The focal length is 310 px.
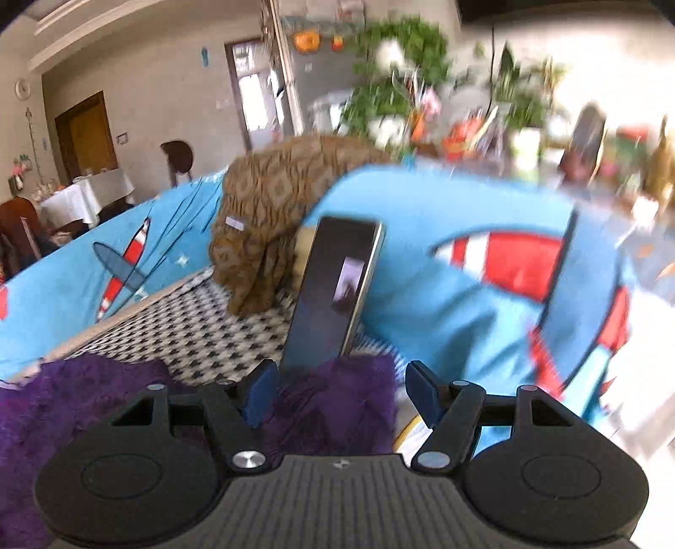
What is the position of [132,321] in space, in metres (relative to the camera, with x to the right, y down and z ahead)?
(-0.362, 0.048, 0.462)

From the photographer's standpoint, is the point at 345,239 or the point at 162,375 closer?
the point at 345,239

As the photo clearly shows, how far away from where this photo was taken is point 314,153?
29.5cm

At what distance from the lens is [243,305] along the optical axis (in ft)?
1.28

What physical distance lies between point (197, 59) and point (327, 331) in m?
4.34

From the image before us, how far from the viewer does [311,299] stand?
0.27 m

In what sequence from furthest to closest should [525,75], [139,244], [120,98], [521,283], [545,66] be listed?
[120,98], [525,75], [545,66], [139,244], [521,283]

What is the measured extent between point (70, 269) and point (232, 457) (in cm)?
60.8

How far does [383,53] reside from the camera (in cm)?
101.3

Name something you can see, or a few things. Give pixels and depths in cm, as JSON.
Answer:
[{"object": "phone", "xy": [333, 296], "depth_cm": 25.0}, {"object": "blue airplane-print cover", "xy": [464, 316], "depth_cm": 18.4}, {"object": "brown textured cloth", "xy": [269, 219], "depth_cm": 29.8}]

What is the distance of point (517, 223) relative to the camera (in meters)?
0.16

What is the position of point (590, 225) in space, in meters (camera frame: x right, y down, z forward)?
(0.147, -0.040, 0.138)

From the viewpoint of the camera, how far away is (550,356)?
0.14 metres

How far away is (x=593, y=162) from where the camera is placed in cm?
60.5

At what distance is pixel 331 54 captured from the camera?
159.7 cm

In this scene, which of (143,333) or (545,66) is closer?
(143,333)

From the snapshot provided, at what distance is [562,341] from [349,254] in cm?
16.4

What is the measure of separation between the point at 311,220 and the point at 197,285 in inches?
12.88
